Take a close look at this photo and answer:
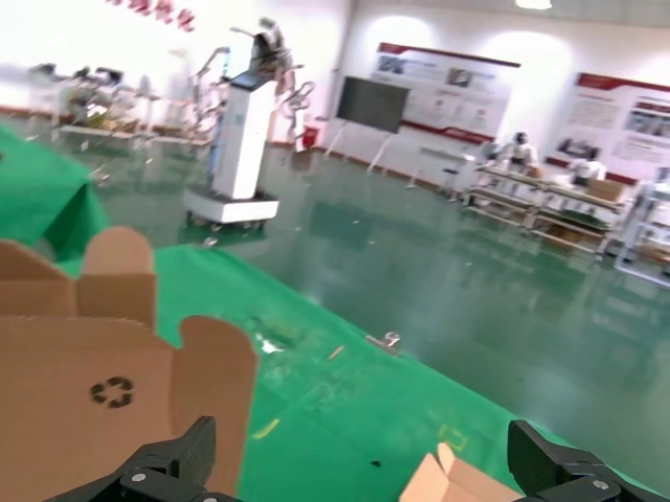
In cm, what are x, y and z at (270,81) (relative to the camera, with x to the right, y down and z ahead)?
(-46.2, -119.9, 283.4)

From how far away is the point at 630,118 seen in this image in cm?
505.6

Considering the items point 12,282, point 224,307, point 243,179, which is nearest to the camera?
point 12,282

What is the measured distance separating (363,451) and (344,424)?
4.9 cm

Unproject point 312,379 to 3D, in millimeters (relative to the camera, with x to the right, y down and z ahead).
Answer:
(-38, 194, 635)

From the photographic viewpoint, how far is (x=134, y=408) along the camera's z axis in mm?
254

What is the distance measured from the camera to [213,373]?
25.2 cm

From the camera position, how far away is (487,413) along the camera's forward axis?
66.6 centimetres

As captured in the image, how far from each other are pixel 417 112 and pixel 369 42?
4.640 feet

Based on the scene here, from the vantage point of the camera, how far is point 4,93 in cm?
437.7

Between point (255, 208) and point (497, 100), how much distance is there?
13.951 feet

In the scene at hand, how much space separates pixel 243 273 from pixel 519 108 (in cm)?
579.0

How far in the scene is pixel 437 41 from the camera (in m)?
5.99

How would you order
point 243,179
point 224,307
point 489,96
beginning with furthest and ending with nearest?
point 489,96, point 243,179, point 224,307

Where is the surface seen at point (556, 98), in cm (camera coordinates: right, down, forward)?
(291.3, -206.3, 540.1)

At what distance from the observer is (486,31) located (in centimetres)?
570.4

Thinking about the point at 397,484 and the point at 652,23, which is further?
the point at 652,23

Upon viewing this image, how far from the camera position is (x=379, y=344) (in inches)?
30.97

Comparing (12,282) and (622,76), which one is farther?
(622,76)

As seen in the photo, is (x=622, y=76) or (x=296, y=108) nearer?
(x=296, y=108)

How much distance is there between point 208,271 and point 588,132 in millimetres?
5865

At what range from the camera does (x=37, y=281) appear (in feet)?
0.82

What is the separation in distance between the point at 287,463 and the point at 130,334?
1.039 ft
